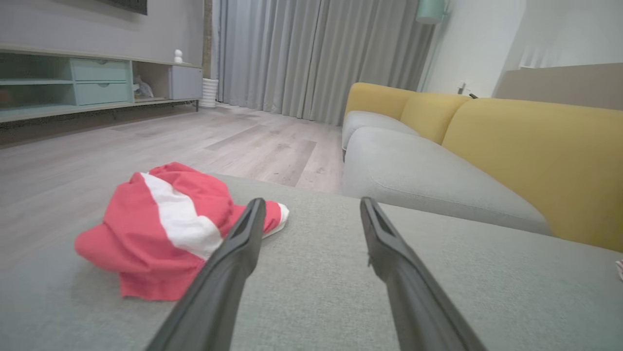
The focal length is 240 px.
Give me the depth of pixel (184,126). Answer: about 2.09 m
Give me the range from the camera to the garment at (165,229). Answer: about 0.21 m
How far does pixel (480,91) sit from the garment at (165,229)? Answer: about 2.26 m
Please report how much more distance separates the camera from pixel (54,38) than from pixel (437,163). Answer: about 0.60 m
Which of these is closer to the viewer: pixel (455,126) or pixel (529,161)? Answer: pixel (529,161)
